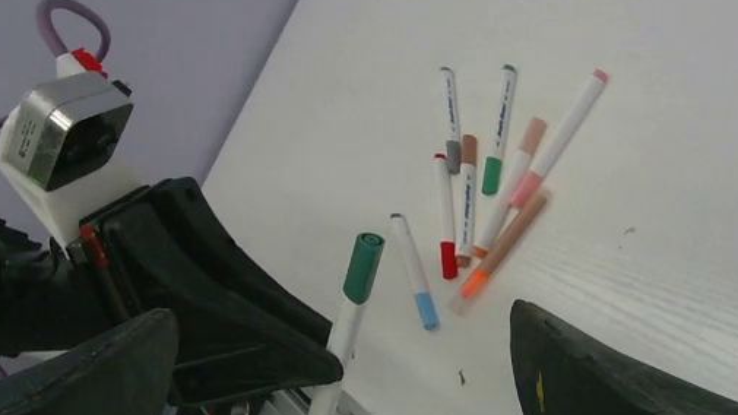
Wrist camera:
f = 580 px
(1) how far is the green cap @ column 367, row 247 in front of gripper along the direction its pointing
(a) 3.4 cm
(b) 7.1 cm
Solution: b
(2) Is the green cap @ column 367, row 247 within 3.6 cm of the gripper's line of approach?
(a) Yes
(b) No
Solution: b
